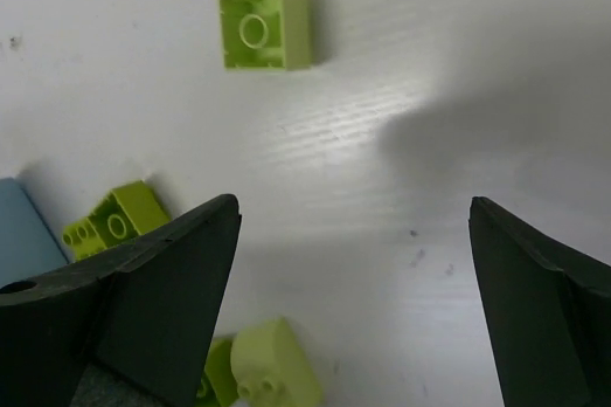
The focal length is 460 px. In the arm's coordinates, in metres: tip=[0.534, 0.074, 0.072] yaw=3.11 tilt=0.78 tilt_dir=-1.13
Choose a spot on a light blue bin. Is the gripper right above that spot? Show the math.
Light blue bin: at (23, 250)
Spot straight below the gripper: (405, 172)
Error right in the image ≈ -0.244 m
Error up in the image ≈ -0.072 m
Image right, in the arm's axes = (cos(yaw), sin(yaw)) = (cos(3.11), sin(3.11)) = (-1.000, 0.032)
Image up, in the arm's axes = (-sin(yaw), cos(yaw)) = (-0.032, -1.000)
Move = error right × image right + error up × image up = -0.244 × (-1.000, 0.032) + (-0.072) × (-0.032, -1.000) = (0.246, 0.064) m
Target = tip + move = (0.534, 0.074) + (0.246, 0.064) = (0.780, 0.138) m
Length of the move = √(0.246² + 0.064²) = 0.254 m
Lined up (within 0.02 m)? 0.254 ≥ 0.02, so no
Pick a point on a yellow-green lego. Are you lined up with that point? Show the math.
Yellow-green lego: at (272, 372)
Spot straight below the gripper: (405, 172)
Error right in the image ≈ -0.060 m
Error up in the image ≈ -0.103 m
Image right, in the arm's axes = (cos(yaw), sin(yaw)) = (cos(3.11), sin(3.11)) = (-1.000, 0.032)
Image up, in the arm's axes = (-sin(yaw), cos(yaw)) = (-0.032, -1.000)
Move = error right × image right + error up × image up = -0.060 × (-1.000, 0.032) + (-0.103) × (-0.032, -1.000) = (0.063, 0.101) m
Target = tip + move = (0.534, 0.074) + (0.063, 0.101) = (0.597, 0.175) m
Length of the move = √(0.063² + 0.101²) = 0.119 m
Lined up (within 0.02 m)? 0.119 ≥ 0.02, so no
